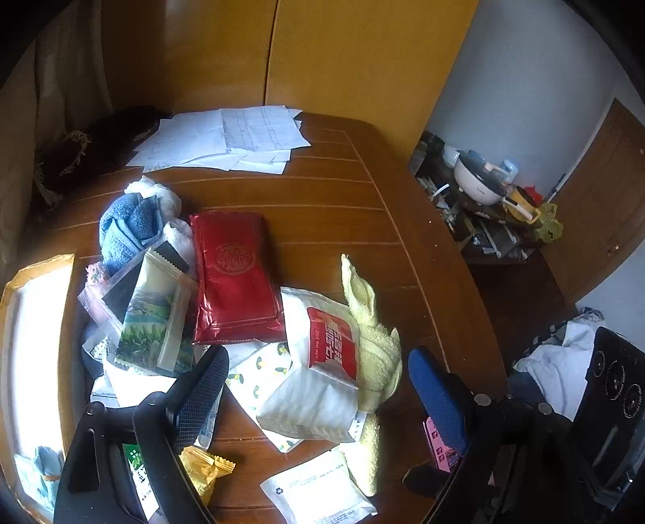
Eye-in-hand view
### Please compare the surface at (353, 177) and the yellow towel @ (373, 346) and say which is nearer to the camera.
the yellow towel @ (373, 346)

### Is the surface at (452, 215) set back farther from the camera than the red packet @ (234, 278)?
yes

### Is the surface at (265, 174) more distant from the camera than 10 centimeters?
yes

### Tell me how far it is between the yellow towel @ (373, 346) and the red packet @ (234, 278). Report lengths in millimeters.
about 122 millimeters

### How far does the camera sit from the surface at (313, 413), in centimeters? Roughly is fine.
about 13 centimeters

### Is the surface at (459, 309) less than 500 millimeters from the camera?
yes

